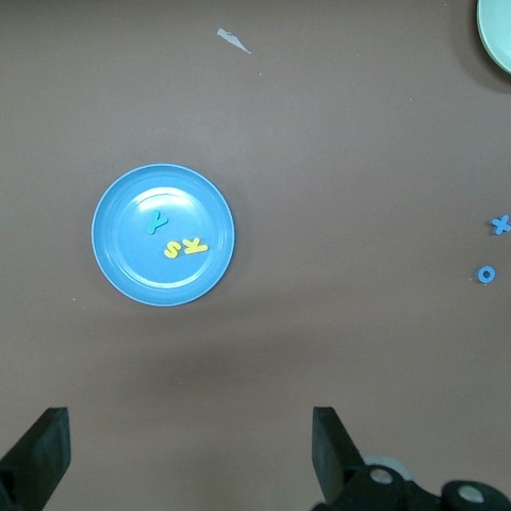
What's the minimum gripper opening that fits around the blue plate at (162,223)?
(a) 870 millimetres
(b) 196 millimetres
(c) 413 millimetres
(b)
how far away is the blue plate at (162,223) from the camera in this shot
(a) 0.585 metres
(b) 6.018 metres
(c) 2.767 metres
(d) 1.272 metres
(a)
